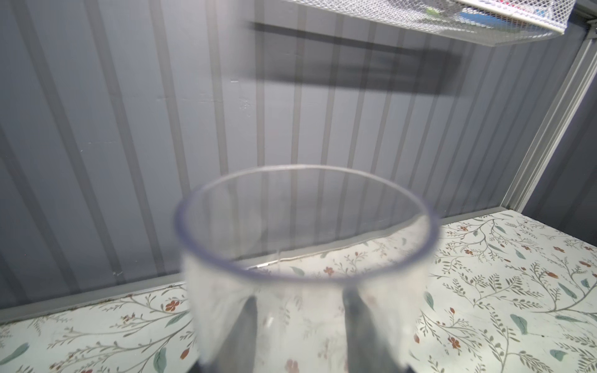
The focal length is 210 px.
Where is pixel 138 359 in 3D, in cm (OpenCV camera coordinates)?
(-17.9, 18.0, 23.3)

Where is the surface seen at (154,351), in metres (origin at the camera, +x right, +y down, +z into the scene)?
(-0.166, 0.177, 0.240)

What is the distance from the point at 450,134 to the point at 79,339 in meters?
0.687

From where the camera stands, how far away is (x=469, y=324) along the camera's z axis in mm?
291

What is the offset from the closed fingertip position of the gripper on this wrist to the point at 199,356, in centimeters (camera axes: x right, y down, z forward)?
(-11.3, 13.0, 14.4)

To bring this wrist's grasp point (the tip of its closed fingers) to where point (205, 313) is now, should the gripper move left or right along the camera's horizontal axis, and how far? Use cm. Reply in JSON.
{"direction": "left", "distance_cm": 6.5}

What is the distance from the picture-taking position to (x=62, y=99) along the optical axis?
23.2 centimetres

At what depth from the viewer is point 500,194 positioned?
2.062 ft

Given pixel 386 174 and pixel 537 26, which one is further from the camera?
pixel 386 174

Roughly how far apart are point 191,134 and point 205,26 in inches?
4.83

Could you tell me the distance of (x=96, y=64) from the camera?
23.0 centimetres

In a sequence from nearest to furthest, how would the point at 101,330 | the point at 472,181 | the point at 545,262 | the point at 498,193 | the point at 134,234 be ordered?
the point at 101,330 → the point at 134,234 → the point at 545,262 → the point at 472,181 → the point at 498,193

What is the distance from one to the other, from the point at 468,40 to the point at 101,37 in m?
0.465

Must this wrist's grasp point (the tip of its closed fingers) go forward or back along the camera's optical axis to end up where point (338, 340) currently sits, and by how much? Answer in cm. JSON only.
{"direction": "back", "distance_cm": 2.1}

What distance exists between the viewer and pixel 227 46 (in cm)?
26.3

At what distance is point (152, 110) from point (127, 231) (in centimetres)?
17.3

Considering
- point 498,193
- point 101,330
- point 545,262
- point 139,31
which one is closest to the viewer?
point 139,31

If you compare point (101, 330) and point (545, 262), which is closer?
point (101, 330)

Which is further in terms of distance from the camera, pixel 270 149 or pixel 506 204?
pixel 506 204

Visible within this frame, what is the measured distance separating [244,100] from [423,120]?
0.346 meters

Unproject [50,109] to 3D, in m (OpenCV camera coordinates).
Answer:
(-0.275, -0.080, 0.231)

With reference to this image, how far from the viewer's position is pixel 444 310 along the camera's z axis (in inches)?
12.11

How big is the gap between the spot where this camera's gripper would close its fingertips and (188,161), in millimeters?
273

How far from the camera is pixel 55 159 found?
9.83 inches

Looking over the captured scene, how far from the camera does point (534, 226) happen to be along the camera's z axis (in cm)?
52.4

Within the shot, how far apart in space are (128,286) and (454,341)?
0.467m

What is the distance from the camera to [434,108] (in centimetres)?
41.4
